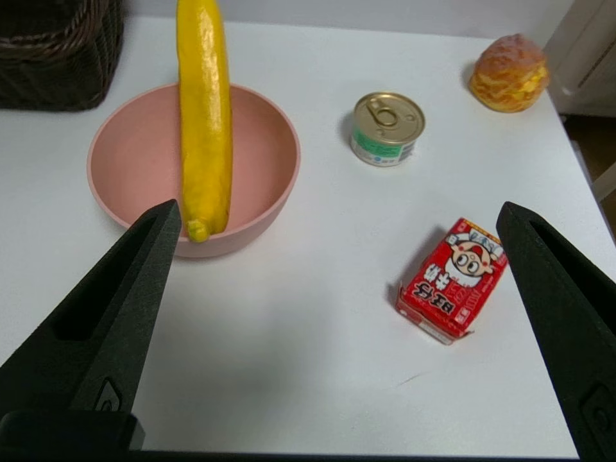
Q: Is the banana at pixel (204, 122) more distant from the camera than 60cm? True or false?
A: False.
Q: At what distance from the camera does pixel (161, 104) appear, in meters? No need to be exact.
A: 0.35m.
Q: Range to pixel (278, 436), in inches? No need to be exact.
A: 11in.
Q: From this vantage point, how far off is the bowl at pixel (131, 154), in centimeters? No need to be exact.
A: 35cm.
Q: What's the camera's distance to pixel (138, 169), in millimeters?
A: 358mm.
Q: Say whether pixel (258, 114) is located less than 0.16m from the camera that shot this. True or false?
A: False.
